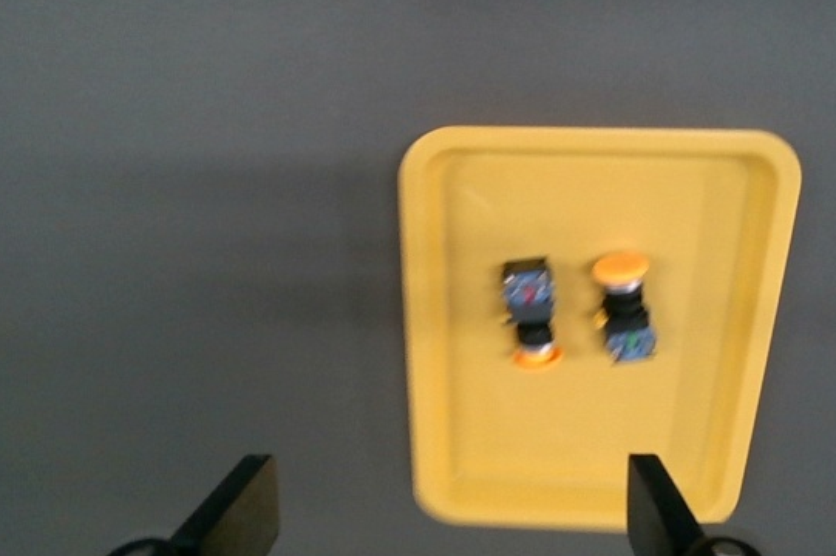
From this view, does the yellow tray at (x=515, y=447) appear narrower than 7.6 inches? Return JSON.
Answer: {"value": false}
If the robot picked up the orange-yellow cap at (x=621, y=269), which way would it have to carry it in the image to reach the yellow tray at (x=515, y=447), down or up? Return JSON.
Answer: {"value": "down"}
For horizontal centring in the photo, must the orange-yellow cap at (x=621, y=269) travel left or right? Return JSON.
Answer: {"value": "left"}
